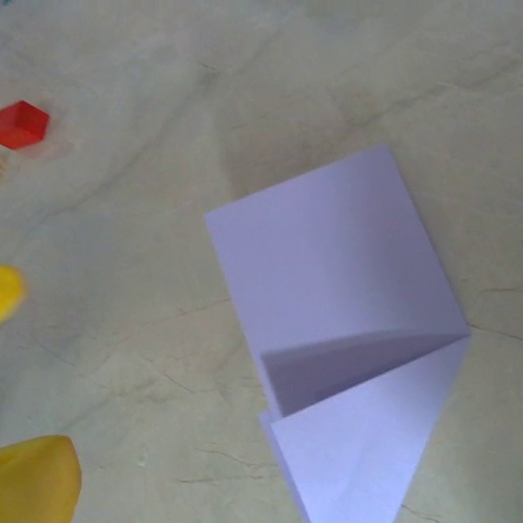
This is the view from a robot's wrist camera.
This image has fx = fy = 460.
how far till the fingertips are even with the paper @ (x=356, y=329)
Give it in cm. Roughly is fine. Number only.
11
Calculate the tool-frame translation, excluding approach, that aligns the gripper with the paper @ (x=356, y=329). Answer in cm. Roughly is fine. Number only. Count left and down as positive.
[-2, 4]
